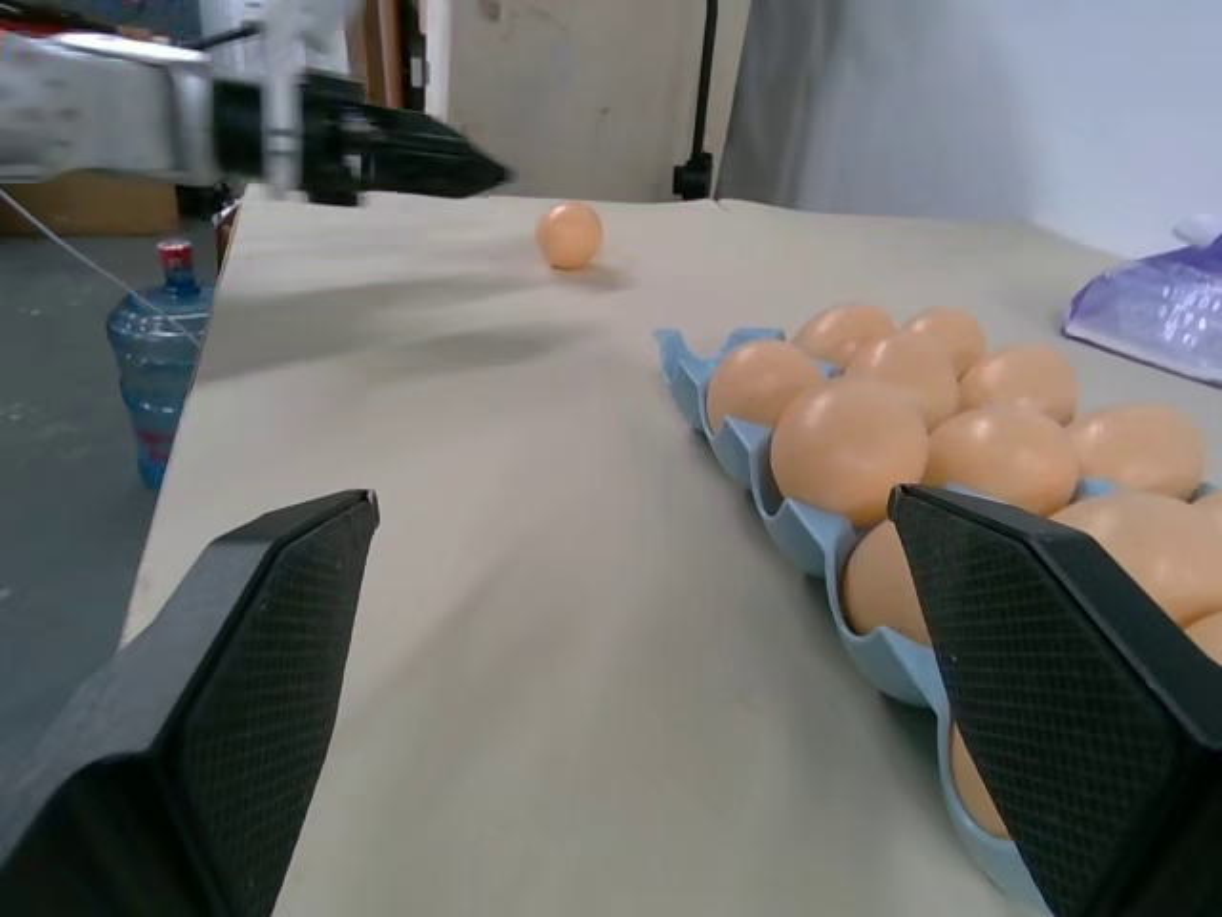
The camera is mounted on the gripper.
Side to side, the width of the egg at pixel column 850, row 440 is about 1.6 inches.
